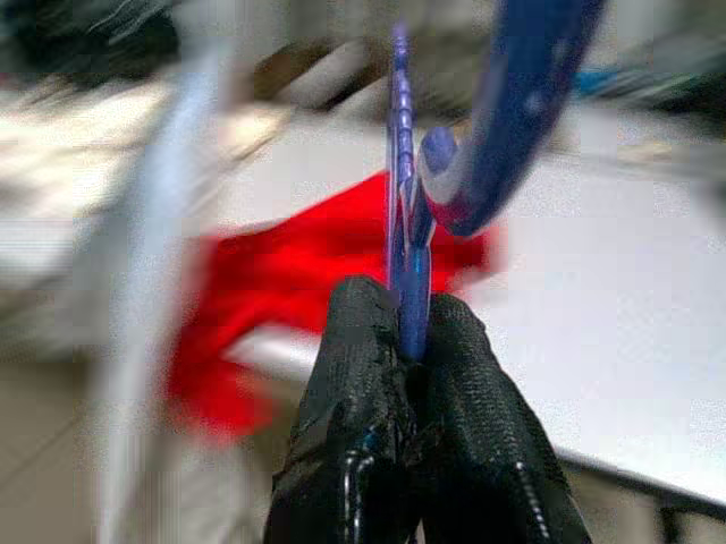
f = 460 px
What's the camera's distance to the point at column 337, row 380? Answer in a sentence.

The z-distance from the camera to the point at column 337, row 380 is 63 mm.

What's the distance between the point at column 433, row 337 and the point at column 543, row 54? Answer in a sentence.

The point at column 543, row 54 lies at a distance from the point at column 433, row 337 of about 47 mm.

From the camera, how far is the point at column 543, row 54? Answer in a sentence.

The camera sees the point at column 543, row 54 at a depth of 45 mm.

